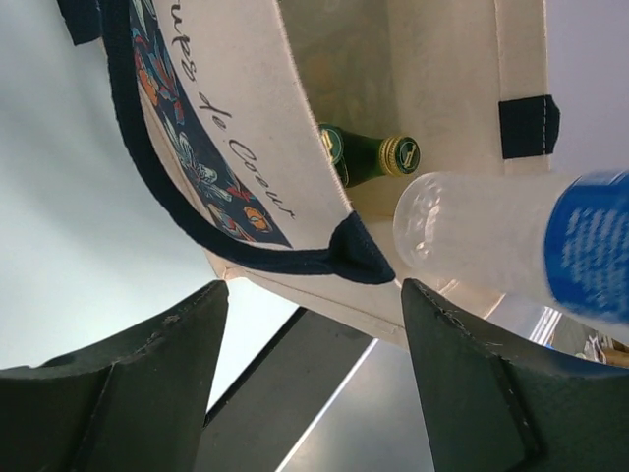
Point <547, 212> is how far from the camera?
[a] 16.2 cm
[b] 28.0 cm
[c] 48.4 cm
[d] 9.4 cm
a
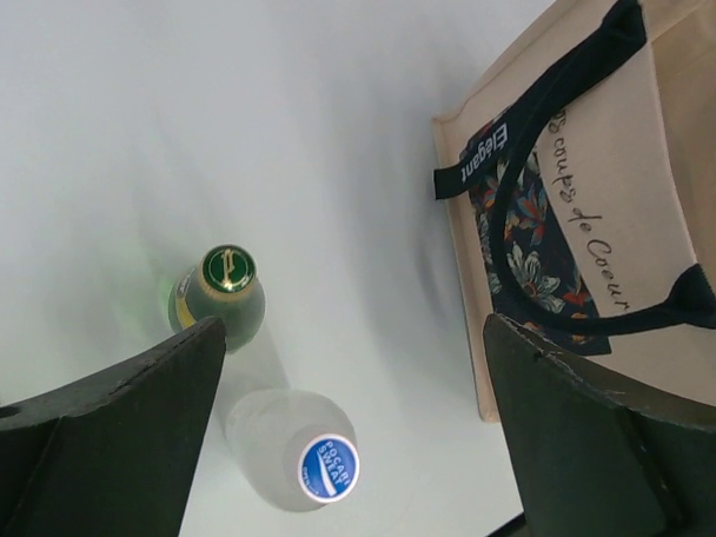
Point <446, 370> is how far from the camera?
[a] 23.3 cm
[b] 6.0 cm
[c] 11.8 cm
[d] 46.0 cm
d
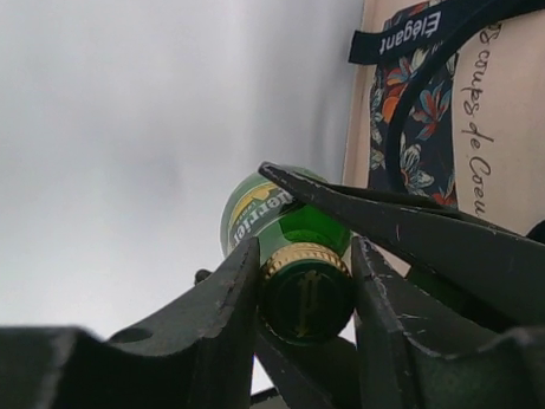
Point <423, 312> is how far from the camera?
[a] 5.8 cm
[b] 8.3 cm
b
